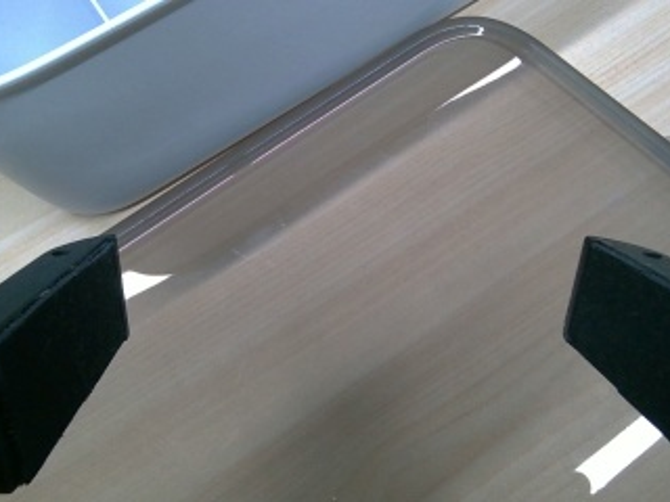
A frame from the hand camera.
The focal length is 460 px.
Distance of the surface at (530, 151) from the lens?

Roughly 18.0 cm from the viewpoint.

distance from the surface at (400, 172) to the surface at (72, 402)?

The distance is about 13.9 cm.

Next, the distance between the surface at (668, 467) and the surface at (426, 306).

They're about 8.4 cm apart.

When you look at this photo, can you tell me which of the two, the surface at (400, 172) or the surface at (668, 467), is positioned farther away from the camera that took it?

It would be the surface at (400, 172).

